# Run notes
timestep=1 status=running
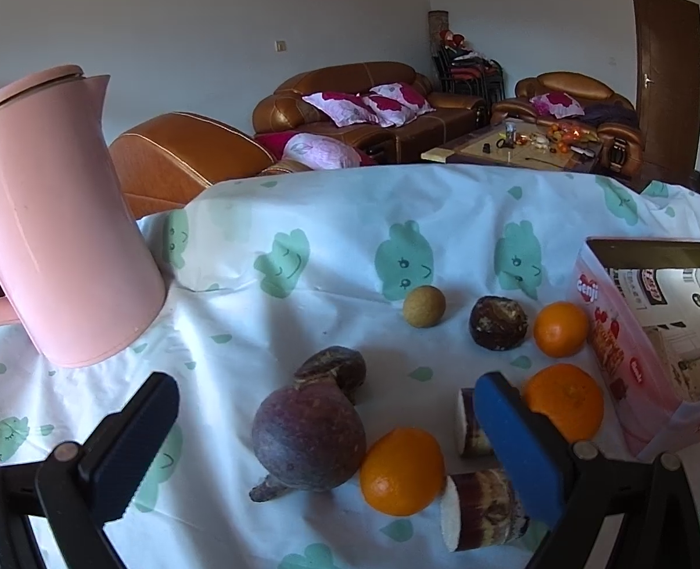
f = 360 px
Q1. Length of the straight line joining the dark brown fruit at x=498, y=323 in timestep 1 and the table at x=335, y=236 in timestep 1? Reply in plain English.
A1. As the crow flies, the dark brown fruit at x=498, y=323 in timestep 1 to the table at x=335, y=236 in timestep 1 is 5.4 inches.

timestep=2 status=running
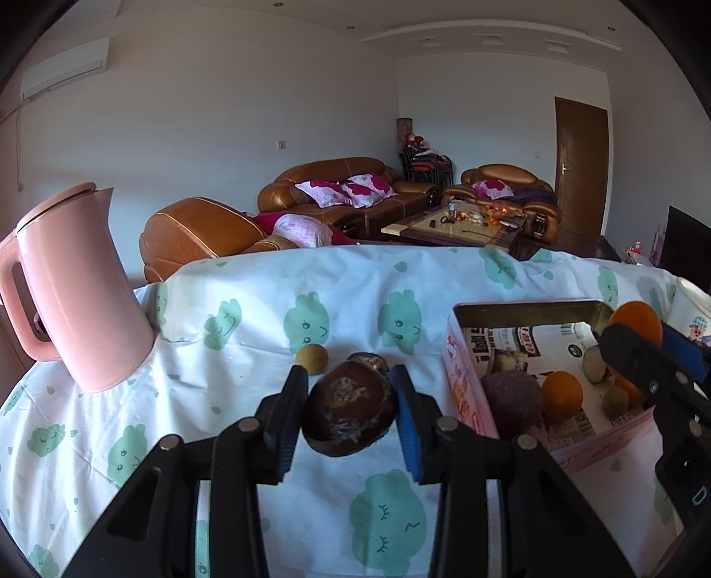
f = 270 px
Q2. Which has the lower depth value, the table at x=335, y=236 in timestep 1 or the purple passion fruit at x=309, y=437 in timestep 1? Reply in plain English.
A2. Of the table at x=335, y=236 in timestep 1 and the purple passion fruit at x=309, y=437 in timestep 1, nearest the camera position is the purple passion fruit.

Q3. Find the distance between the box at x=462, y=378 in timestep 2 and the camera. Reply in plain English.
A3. The box at x=462, y=378 in timestep 2 has a depth from the camera of 6.8 inches.

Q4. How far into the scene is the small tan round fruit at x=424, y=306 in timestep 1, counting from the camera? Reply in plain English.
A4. The small tan round fruit at x=424, y=306 in timestep 1 appears at a camera distance of 8.7 inches.

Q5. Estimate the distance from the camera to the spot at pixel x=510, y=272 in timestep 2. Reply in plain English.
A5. Looking through the camera, the spot at pixel x=510, y=272 in timestep 2 is about 10.0 inches away.

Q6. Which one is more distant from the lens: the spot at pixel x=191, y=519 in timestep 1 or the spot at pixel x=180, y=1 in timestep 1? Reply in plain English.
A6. When the spot at pixel x=191, y=519 in timestep 1 and the spot at pixel x=180, y=1 in timestep 1 are compared by camera distance, the farther is the spot at pixel x=180, y=1 in timestep 1.

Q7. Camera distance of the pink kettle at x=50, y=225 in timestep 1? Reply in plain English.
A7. The estimated depth of the pink kettle at x=50, y=225 in timestep 1 from the camera is 6.8 inches.

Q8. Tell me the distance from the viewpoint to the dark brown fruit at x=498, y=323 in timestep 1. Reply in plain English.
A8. Along the camera's viewing axis, the dark brown fruit at x=498, y=323 in timestep 1 is 7.9 inches out.

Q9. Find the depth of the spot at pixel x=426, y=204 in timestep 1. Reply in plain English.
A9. The estimated depth of the spot at pixel x=426, y=204 in timestep 1 from the camera is 10.7 inches.

